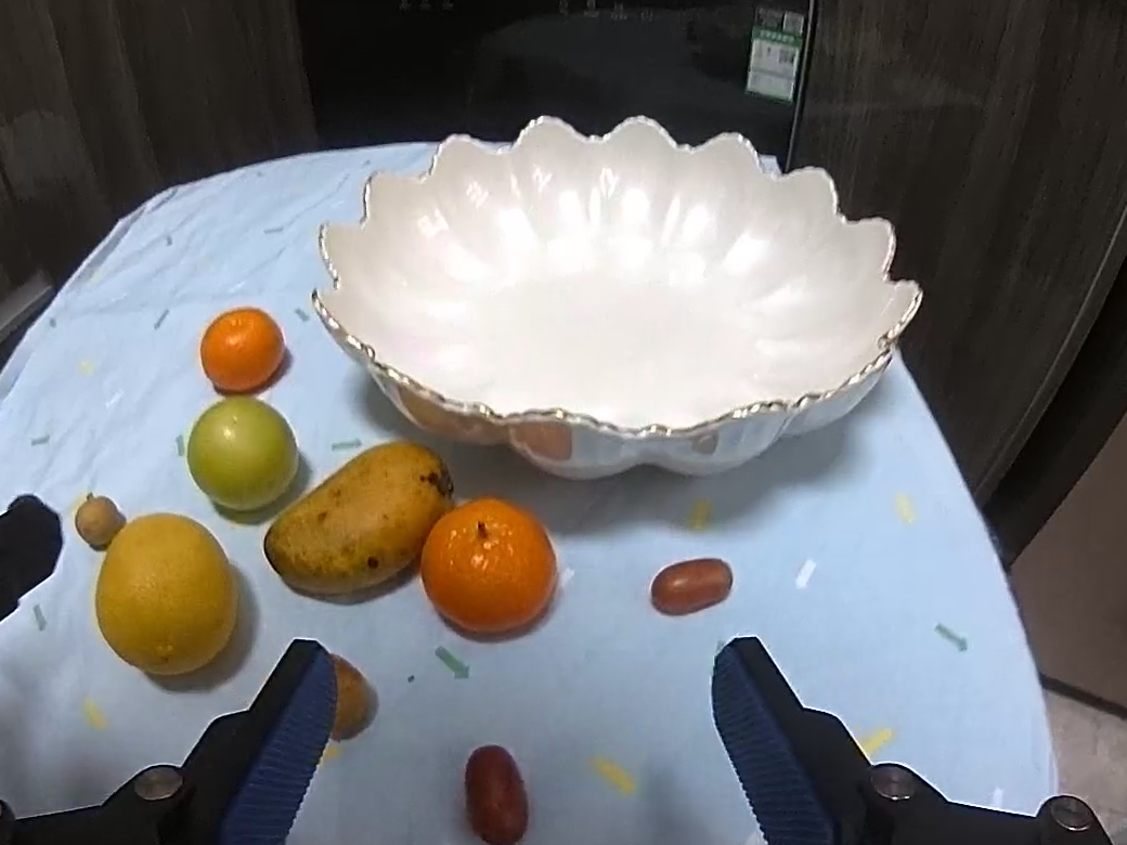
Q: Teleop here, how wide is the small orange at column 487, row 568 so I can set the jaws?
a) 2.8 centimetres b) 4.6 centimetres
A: b)
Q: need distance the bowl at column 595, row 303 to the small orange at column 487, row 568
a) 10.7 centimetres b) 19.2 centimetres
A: b)
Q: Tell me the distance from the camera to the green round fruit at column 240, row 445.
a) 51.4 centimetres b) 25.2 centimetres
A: b)
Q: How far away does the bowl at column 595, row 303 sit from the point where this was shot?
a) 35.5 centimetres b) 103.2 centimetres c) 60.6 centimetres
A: a)
